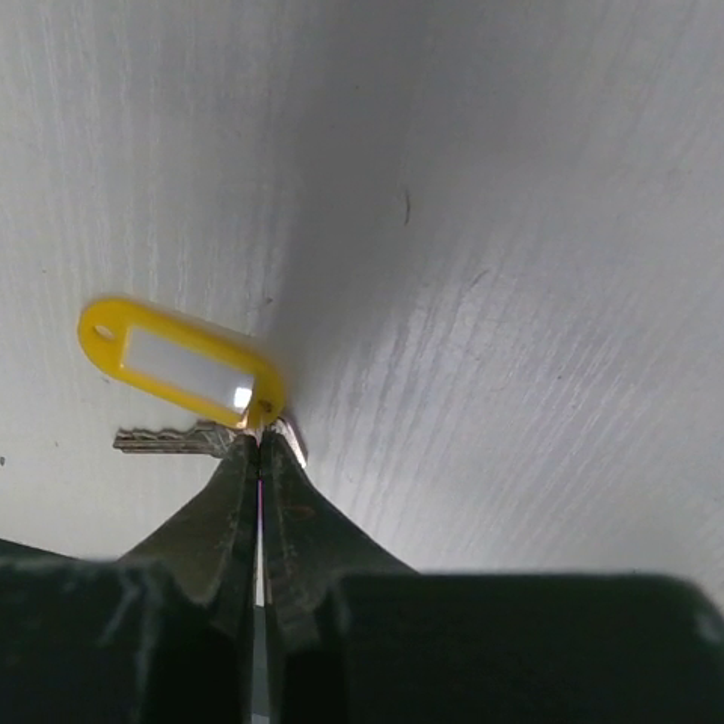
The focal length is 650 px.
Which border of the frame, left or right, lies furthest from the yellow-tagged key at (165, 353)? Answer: Right.
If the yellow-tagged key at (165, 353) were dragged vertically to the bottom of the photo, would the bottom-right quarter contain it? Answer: No.
